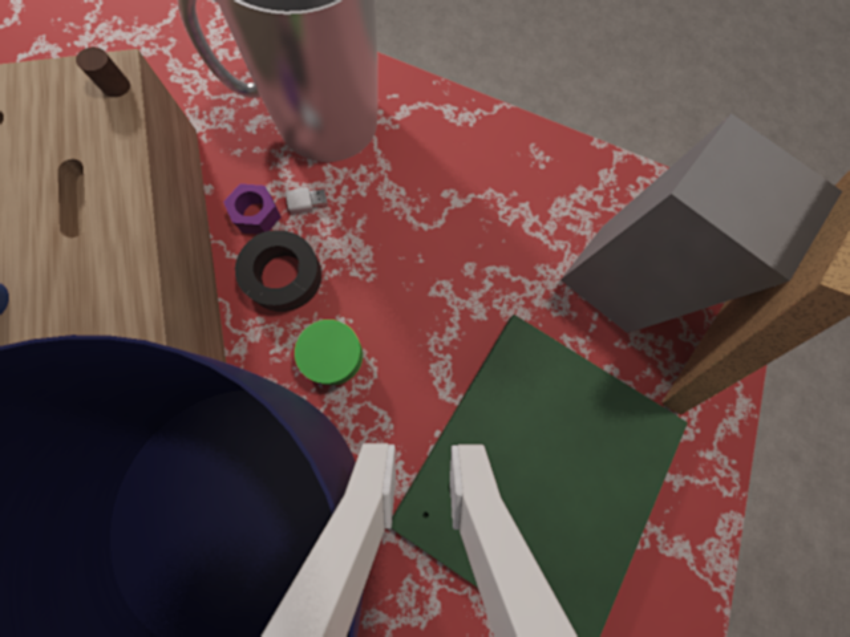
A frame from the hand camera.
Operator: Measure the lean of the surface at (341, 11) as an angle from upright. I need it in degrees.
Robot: 0
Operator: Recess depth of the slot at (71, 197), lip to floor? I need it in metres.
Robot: 0.012
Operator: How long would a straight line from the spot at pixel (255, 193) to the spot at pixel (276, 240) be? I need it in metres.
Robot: 0.045
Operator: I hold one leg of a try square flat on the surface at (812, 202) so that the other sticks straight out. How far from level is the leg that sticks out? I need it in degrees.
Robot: 90
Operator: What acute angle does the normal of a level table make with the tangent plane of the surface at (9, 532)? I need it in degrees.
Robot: 5
